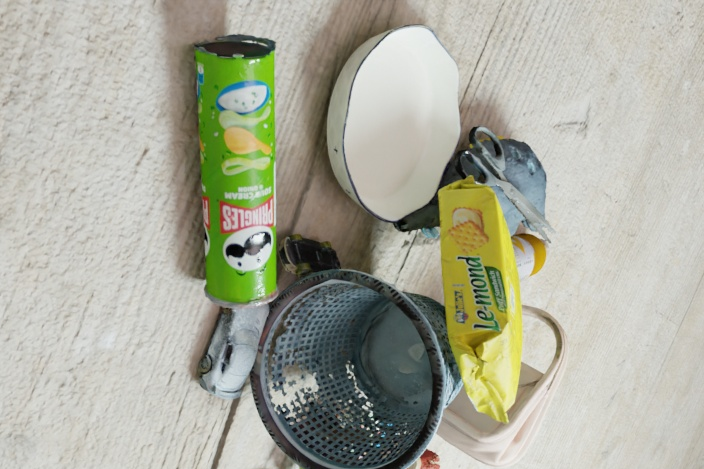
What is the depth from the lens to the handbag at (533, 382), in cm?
123.6
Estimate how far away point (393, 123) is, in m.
0.961
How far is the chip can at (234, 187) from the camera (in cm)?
83.3
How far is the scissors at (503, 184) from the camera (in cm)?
109.2
